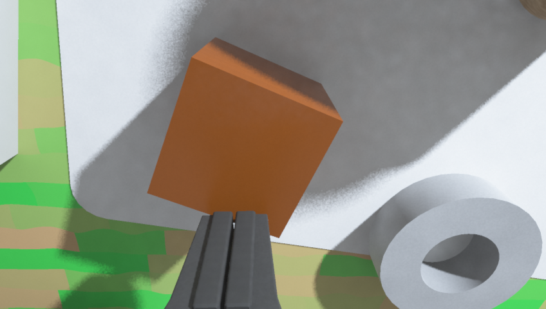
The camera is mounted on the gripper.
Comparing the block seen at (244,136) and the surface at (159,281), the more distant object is the surface at (159,281).
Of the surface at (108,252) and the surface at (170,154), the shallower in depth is the surface at (170,154).
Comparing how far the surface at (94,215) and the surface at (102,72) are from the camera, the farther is the surface at (94,215).
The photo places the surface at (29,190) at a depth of 14.8 cm.
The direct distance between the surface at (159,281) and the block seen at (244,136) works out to 11.5 cm.
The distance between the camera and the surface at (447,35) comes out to 12.2 cm.
